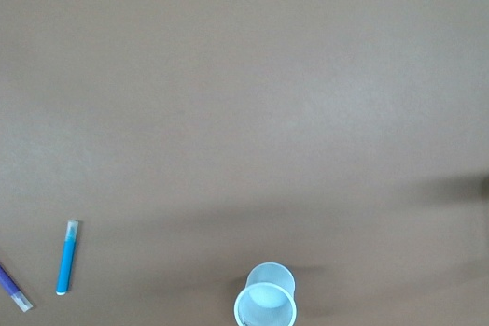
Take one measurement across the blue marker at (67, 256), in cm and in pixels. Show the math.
Physical size: about 13.0 cm
Edge pixels: (61, 294), (73, 220)
Size in the image = sqrt((73 - 61)^2 + (294 - 220)^2) = 75 px
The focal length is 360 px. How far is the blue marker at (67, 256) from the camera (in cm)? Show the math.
Depth = focal length * physical size / size in the image = 360 * 13.0 / 75 = 62.4 cm
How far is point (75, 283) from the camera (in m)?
0.625
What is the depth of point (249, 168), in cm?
58.2
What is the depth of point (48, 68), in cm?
56.3
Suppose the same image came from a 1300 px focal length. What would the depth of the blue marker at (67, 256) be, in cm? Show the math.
Depth = focal length * physical size / size in the image = 1300 * 13.0 / 75 = 225.3 cm
